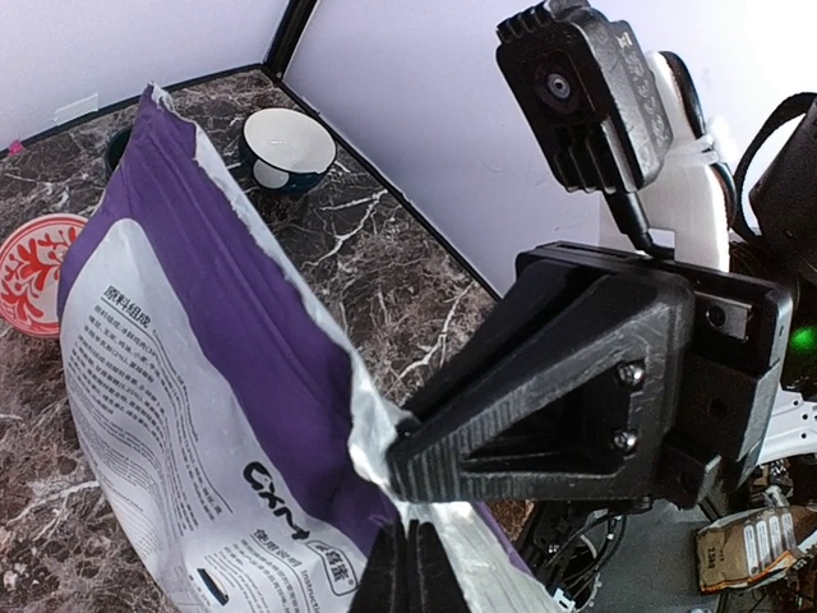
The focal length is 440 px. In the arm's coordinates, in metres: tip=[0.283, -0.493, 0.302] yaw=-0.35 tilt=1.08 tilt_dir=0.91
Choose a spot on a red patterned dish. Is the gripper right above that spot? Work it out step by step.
Red patterned dish: at (32, 254)
Where the gripper would land: (331, 546)
Offset right in the image ≈ -0.232 m
Offset up in the image ≈ 0.195 m
Image right, in the arm's axes = (cos(yaw), sin(yaw)) = (cos(-0.35), sin(-0.35)) = (0.939, -0.343)
Image up, in the arm's axes = (-sin(yaw), cos(yaw)) = (0.343, 0.939)
Move = offset right × image right + offset up × image up = -0.232 × (0.939, -0.343) + 0.195 × (0.343, 0.939) = (-0.151, 0.263) m
New position = tip + move = (0.283, -0.493) + (-0.151, 0.263) = (0.132, -0.230) m
Distance to move = √((-0.151)² + 0.263²) = 0.303 m
Lined up (within 0.02 m)? 0.303 ≥ 0.02, so no
